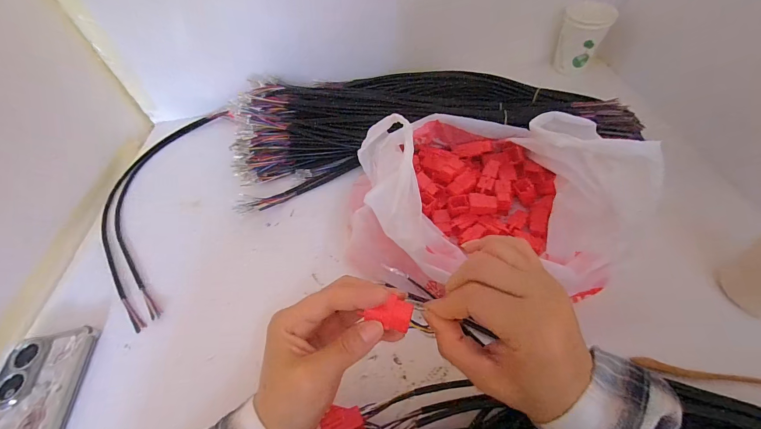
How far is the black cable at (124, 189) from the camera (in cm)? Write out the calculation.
Opposite edges: (212, 112), (136, 332)
True size: about 31.1 cm
Size in the image = sqrt((212 - 136)^2 + (332 - 112)^2) = 233 px
Focal length: about 330 px
Depth = focal length * true size / size in the image = 330 * 31.1 / 233 = 44.0 cm
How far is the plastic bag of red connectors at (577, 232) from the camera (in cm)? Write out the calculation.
Opposite edges: (349, 200), (655, 208)
True size: about 31.5 cm
Size in the image = sqrt((655 - 349)^2 + (208 - 200)^2) = 306 px
Depth = focal length * true size / size in the image = 330 * 31.5 / 306 = 34.0 cm
